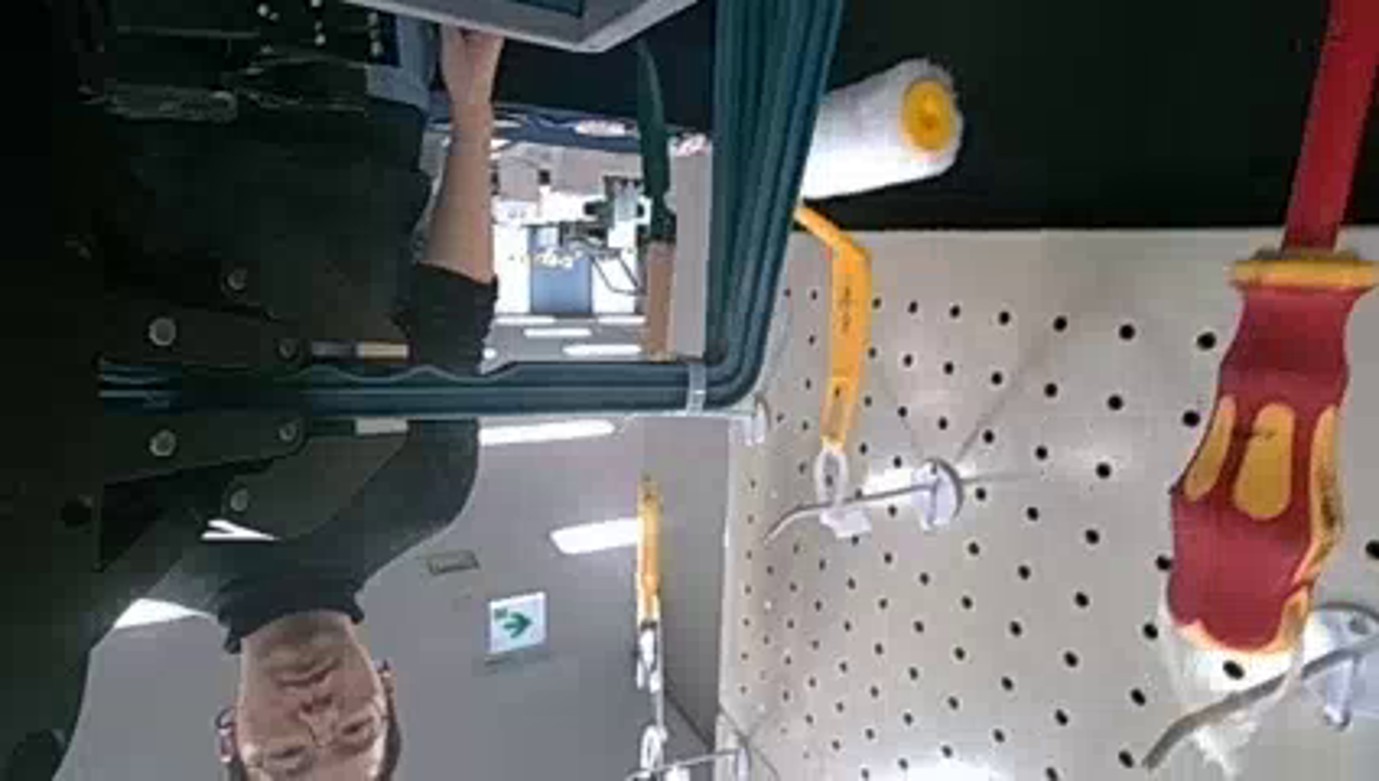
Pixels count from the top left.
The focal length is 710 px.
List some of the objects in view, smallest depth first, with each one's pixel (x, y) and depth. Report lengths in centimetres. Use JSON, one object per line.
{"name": "red and yellow screwdriver", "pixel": [1257, 515], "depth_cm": 16.4}
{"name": "white paint roller", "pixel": [899, 125], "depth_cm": 27.0}
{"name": "white pegboard", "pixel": [1071, 375], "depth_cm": 30.3}
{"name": "metal pegboard hook", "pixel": [938, 493], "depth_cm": 36.9}
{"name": "green exit sign", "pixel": [518, 623], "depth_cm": 350.1}

